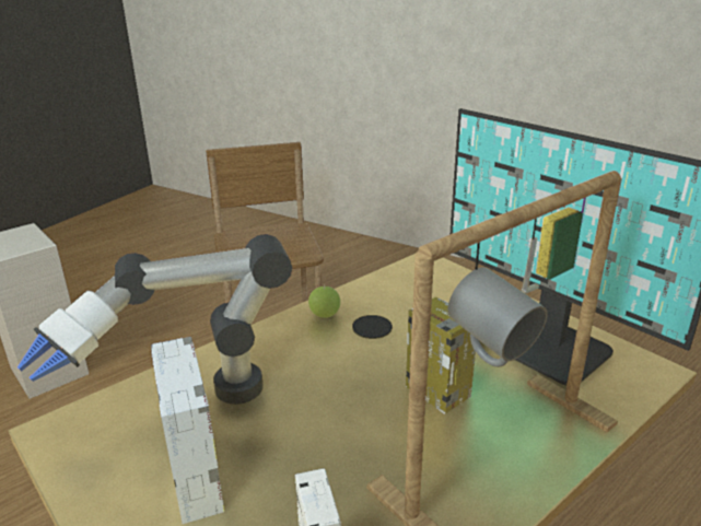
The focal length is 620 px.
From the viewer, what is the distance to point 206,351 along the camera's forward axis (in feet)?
4.034

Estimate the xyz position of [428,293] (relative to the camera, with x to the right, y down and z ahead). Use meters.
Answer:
(0.087, 0.034, 0.689)

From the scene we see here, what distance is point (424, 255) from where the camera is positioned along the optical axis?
67.6 centimetres

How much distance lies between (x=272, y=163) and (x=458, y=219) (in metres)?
1.622

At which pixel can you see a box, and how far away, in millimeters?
[187,429], 799 millimeters

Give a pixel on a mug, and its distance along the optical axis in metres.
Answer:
(497, 316), 0.701 metres

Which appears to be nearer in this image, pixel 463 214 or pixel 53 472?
pixel 53 472

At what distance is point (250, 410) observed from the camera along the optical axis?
1075mm

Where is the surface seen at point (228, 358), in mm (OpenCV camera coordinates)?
(-211, 164, 1061)

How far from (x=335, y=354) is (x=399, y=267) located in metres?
0.392

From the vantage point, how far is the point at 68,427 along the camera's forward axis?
1.043 metres

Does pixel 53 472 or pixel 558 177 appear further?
pixel 558 177

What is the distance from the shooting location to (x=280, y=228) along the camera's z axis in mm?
2878

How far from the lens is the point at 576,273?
3.675 ft

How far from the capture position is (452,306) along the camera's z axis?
0.747m

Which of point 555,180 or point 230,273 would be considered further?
point 555,180

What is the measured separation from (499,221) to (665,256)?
41.7 centimetres

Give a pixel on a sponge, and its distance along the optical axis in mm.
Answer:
(559, 243), 854 mm

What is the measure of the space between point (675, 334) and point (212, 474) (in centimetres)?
76.4

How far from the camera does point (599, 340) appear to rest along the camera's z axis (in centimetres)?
123.2
